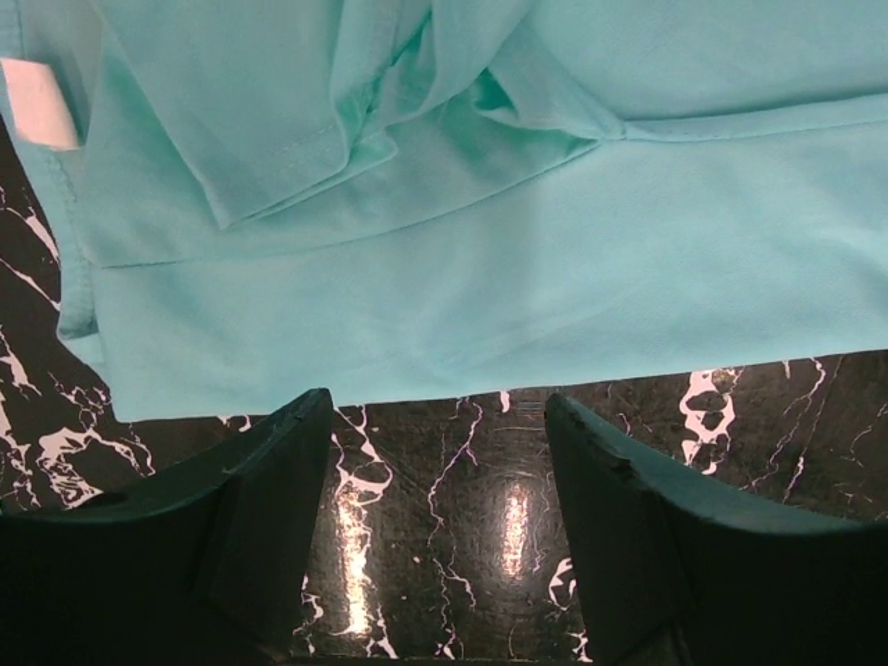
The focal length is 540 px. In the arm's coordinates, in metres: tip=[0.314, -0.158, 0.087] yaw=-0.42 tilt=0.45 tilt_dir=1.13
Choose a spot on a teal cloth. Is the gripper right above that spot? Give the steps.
Teal cloth: pixel (380, 200)
Where the gripper would land: (439, 315)
Gap right in the picture: about -0.021 m
Gap up in the picture: about 0.044 m
Picture right, in the arm's axes = (cos(yaw), sin(yaw)) = (cos(-0.42), sin(-0.42)) = (0.913, -0.408)
Picture up, in the arm's axes = (-sin(yaw), cos(yaw)) = (0.408, 0.913)
Move = gap right * picture right + gap up * picture up = -0.021 * (0.913, -0.408) + 0.044 * (0.408, 0.913) = (-0.001, 0.049) m
Goal = tip + move = (0.314, -0.158) + (-0.001, 0.049) = (0.313, -0.109) m
Length of the move = sqrt((-0.001)^2 + 0.049^2) = 0.049 m
Lined up (within 0.02 m)? 0.049 >= 0.02, so no
